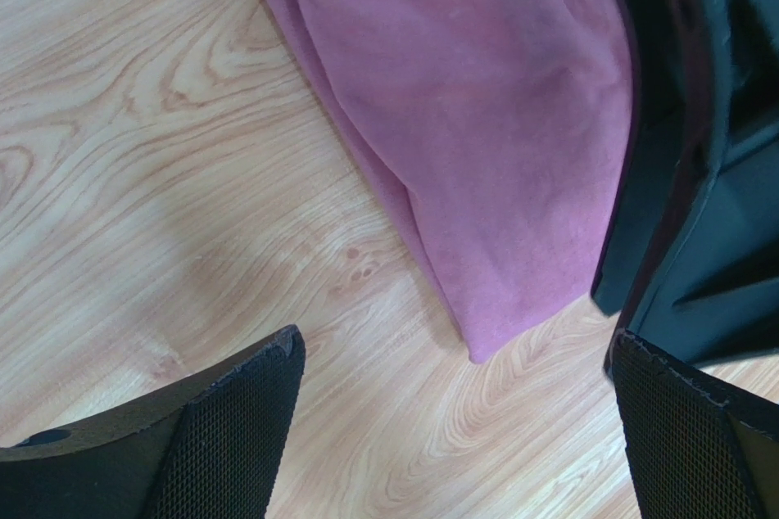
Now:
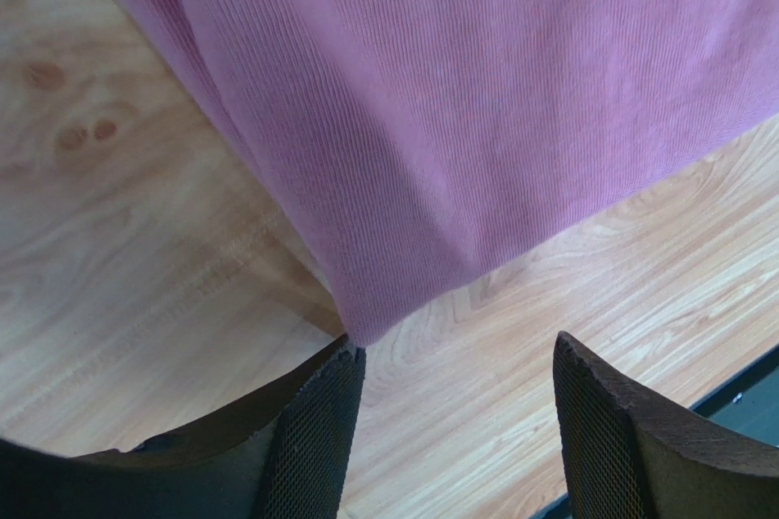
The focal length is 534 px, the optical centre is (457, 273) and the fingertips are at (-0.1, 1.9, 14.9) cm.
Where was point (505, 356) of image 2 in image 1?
[547, 407]
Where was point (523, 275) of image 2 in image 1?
[549, 348]
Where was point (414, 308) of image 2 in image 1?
[499, 343]
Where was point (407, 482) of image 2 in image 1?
[497, 512]
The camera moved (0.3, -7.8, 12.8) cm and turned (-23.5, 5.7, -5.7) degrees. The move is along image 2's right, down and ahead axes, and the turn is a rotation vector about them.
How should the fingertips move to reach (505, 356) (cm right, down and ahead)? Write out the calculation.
Match in image 1: (547, 407)
Lens distortion: small
With the camera's turn undone = (547, 407) rotated by (23.5, -5.7, 5.7) degrees = (489, 190)
Shift in y = 190 - 356 = -166 px
Pixels from centre = 190 - 273 = -83 px
Depth = (focal length * move down - pixels from centre * move ahead) / shift = (534 * (-7.8) - (-83) * 12.8) / (-166) = (-4165.2 - (-1062.4)) / (-166) = -3102.8 / (-166) = 18.7 cm
Right of the camera = (x - centre x) * depth / focal length = (505 - 457) * 18.7 / 534 = 1.7 cm
Down from the camera = (y - centre y) * depth / focal length = (356 - 273) * 18.7 / 534 = 2.9 cm
Offset = (right, down, depth) - fingertips = (1.7, 2.9, 18.7) - (-0.1, 1.9, 14.9) = (1.8, 1.0, 3.8) cm
Between the fingers? no
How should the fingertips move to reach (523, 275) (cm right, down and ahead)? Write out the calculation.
Match in image 1: (549, 348)
Lens distortion: small
With the camera's turn undone = (549, 348) rotated by (23.5, -5.7, 5.7) degrees = (499, 132)
Shift in y = 132 - 275 = -143 px
Pixels from centre = 132 - 273 = -141 px
Depth = (focal length * move down - pixels from centre * move ahead) / shift = (534 * (-7.8) - (-141) * 12.8) / (-143) = (-4165.2 - (-1804.8)) / (-143) = -2360.4 / (-143) = 16.5 cm
Right of the camera = (x - centre x) * depth / focal length = (523 - 457) * 16.5 / 534 = 2.0 cm
Down from the camera = (y - centre y) * depth / focal length = (275 - 273) * 16.5 / 534 = 0.1 cm
Offset = (right, down, depth) - fingertips = (2.0, 0.1, 16.5) - (-0.1, 1.9, 14.9) = (2.1, -1.8, 1.6) cm
Between the fingers? no
